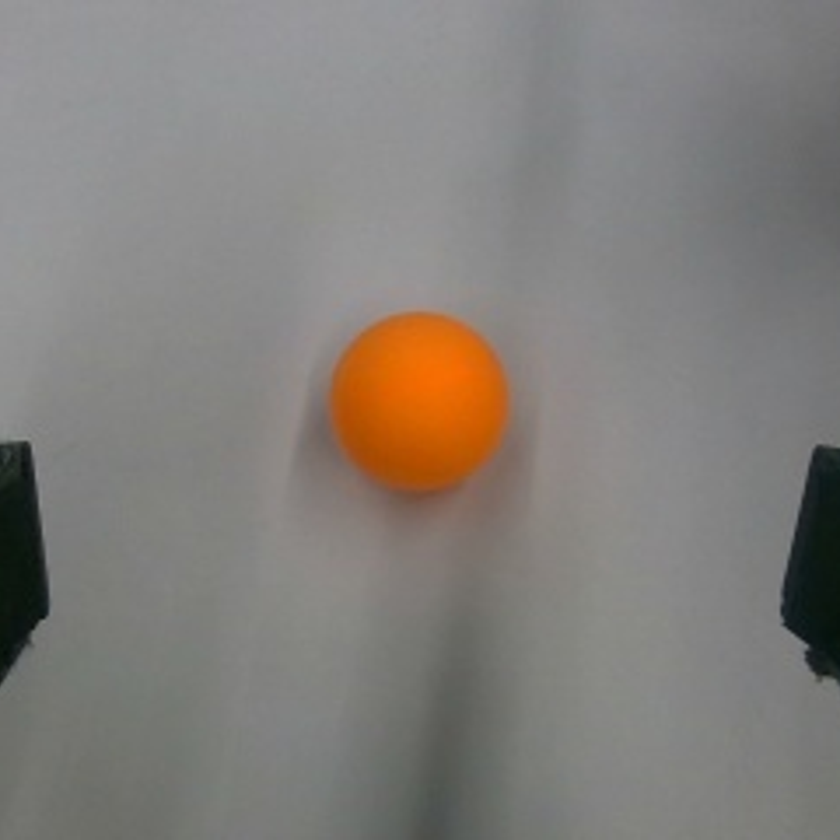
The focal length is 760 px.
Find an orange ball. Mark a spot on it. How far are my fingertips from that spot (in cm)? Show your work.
Where the fingertips would meet: pixel (411, 470), depth ≈ 11.4 cm
Orange ball: pixel (421, 393), depth ≈ 15.5 cm
Forward = object depth − fingertip depth = 15.5 − 11.4 = 4.1 cm
Right of the fingertips ≈ 0.6 cm
Down from the fingertips ≈ -1.3 cm
Total distance = √(forward² + right² + down²) = √(4.1² + 0.6² + (-1.3)²) = 4.3 cm
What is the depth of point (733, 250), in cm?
19.9
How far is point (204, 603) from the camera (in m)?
0.182
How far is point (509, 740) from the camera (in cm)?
16.3
